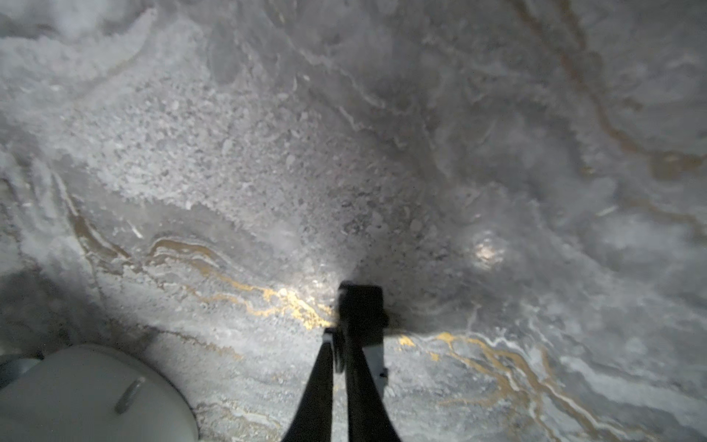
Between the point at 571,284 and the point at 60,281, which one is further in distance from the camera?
the point at 60,281

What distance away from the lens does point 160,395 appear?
0.132 meters

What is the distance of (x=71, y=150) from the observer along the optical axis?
0.097 m

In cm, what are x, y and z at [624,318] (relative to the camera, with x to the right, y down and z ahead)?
(9.4, 3.1, 8.2)

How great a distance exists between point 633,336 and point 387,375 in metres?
0.087

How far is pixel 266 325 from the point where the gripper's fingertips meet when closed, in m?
0.038

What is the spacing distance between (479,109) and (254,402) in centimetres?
16.0

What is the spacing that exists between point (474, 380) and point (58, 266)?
199 millimetres

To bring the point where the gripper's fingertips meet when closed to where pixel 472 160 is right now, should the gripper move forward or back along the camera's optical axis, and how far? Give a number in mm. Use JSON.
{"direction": "back", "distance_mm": 22}

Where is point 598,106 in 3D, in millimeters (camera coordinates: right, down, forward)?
(66, -27, 64)

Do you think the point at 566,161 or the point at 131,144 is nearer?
the point at 566,161

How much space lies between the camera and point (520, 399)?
0.330 ft

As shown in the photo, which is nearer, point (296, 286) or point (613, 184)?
point (613, 184)

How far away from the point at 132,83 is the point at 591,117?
13.9 centimetres

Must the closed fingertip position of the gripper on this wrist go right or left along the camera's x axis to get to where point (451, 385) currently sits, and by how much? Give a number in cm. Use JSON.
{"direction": "right", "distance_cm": 4.5}

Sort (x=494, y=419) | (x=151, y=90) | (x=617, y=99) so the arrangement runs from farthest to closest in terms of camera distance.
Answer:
(x=494, y=419) → (x=151, y=90) → (x=617, y=99)

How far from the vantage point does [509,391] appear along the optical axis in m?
0.100

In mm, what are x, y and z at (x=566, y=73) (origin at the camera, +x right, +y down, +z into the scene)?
(57, -34, 63)

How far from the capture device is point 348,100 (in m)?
0.074

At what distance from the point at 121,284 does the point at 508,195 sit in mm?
166

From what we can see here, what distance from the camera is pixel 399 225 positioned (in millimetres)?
84

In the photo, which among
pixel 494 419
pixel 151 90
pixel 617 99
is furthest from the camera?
pixel 494 419

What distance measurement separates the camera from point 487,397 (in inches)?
4.06

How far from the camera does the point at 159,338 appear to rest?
127mm

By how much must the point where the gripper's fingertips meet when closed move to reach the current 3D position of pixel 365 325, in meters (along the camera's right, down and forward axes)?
(0.008, -0.011, 0.001)

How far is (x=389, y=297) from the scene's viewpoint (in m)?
0.095

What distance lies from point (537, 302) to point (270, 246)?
0.320 feet
